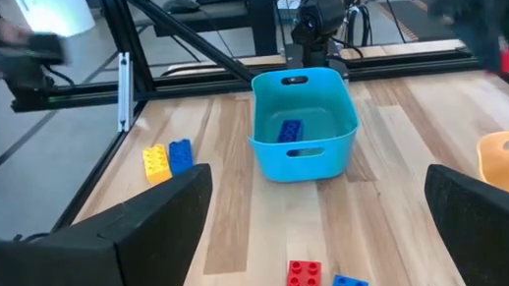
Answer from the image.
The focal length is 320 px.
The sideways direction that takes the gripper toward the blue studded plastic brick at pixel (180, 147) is left.
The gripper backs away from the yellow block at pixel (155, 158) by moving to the right.
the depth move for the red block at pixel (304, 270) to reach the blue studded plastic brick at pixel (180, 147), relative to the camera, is farther
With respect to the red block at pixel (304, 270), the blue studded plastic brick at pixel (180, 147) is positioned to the left in the frame.
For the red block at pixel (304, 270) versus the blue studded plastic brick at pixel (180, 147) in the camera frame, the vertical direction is down.
